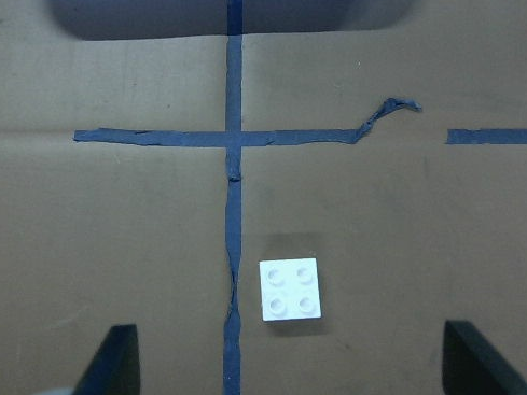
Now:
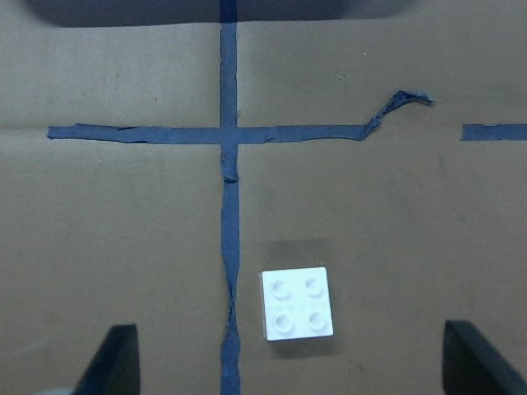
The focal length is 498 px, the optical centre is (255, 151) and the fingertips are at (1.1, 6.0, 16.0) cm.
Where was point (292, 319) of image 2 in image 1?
[285, 303]
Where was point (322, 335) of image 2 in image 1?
[311, 317]
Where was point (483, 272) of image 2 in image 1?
[461, 265]
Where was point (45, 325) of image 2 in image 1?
[74, 303]
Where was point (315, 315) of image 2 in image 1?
[305, 300]
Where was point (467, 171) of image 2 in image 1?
[450, 173]
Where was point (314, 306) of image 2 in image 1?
[304, 292]
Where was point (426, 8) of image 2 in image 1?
[418, 19]
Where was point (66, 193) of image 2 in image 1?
[90, 190]
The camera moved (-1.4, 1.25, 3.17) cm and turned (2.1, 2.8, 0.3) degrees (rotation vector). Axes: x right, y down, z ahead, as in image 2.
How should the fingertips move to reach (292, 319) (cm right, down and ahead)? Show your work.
In image 1: (285, 303)
Lens distortion: small
Corrected for the turn = (285, 303) rotated by (-2.1, -2.8, -0.3) degrees = (262, 323)
Parallax in x = 262 - 292 = -30 px
Pixels from centre = 262 - 255 = 7 px
Depth = (focal length · move right - pixels from centre · move ahead) / parallax = (498 · (-1.4) - 7 · 3.17) / (-30) = (-697.2 - 22.19) / (-30) = -719.39 / (-30) = 24.0 cm
Right of the camera = (x - centre x) · depth / focal length = (292 - 255) · 24.0 / 498 = 1.8 cm
Down from the camera = (y - centre y) · depth / focal length = (319 - 151) · 24.0 / 498 = 8.1 cm
Offset = (right, down, depth) - fingertips = (1.8, 8.1, 24.0) - (1.1, 6.0, 16.0) = (0.7, 2.1, 8.0) cm
If I closed now, would that point be between the fingertips? no
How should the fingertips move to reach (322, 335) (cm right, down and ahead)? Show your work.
In image 1: (311, 317)
Lens distortion: small
Corrected for the turn = (311, 317) rotated by (-2.1, -2.8, -0.3) degrees = (288, 337)
Parallax in x = 288 - 322 = -34 px
Pixels from centre = 288 - 255 = 33 px
Depth = (focal length · move right - pixels from centre · move ahead) / parallax = (498 · (-1.4) - 33 · 3.17) / (-34) = (-697.2 - 104.61) / (-34) = -801.81 / (-34) = 23.6 cm
Right of the camera = (x - centre x) · depth / focal length = (322 - 255) · 23.6 / 498 = 3.2 cm
Down from the camera = (y - centre y) · depth / focal length = (335 - 151) · 23.6 / 498 = 8.7 cm
Offset = (right, down, depth) - fingertips = (3.2, 8.7, 23.6) - (1.1, 6.0, 16.0) = (2.1, 2.7, 7.6) cm
If I closed now, would that point be between the fingertips? no
